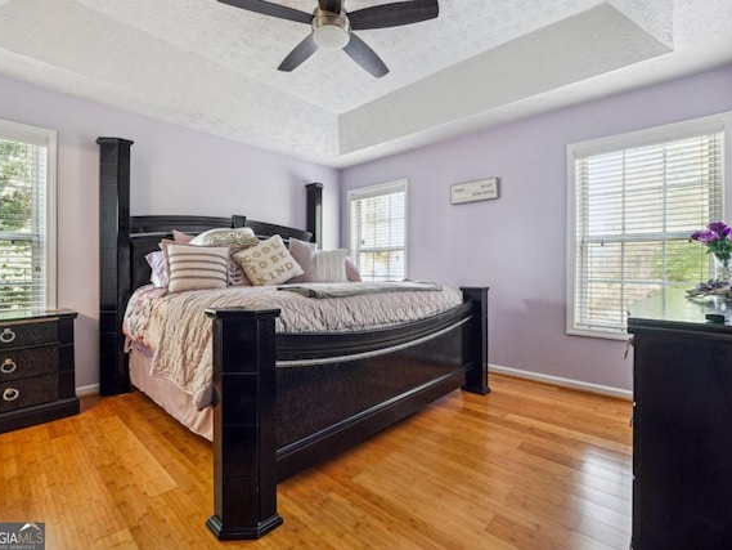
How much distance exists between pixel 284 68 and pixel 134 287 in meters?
2.13

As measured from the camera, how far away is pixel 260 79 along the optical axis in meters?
3.41

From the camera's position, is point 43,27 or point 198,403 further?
point 43,27

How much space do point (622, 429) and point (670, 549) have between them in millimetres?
1593

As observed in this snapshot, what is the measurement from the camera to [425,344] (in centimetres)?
243

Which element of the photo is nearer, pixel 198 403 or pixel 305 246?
pixel 198 403

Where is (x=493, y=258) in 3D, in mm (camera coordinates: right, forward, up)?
(1255, 3559, 165)

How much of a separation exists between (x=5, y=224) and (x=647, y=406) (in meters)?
3.86

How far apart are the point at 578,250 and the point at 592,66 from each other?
4.52ft

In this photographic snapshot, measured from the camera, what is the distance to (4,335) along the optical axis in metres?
2.33

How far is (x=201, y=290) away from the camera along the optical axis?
248 cm

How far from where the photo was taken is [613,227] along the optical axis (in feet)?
9.55

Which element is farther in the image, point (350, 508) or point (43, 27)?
point (43, 27)

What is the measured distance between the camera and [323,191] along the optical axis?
4.86m

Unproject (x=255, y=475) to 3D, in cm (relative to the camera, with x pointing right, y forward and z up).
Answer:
(-42, 142, -77)

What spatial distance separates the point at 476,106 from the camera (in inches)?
124

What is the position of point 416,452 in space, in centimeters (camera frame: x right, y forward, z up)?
(28, 201, -98)

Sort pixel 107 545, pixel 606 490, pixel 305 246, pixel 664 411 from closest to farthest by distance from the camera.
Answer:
pixel 664 411, pixel 107 545, pixel 606 490, pixel 305 246

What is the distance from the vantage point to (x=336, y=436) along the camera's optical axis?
1.82 m

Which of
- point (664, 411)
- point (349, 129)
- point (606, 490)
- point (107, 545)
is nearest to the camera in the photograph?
point (664, 411)

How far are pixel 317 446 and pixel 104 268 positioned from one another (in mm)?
2386

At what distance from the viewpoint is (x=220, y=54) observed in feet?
9.80

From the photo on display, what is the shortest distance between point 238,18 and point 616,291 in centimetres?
350
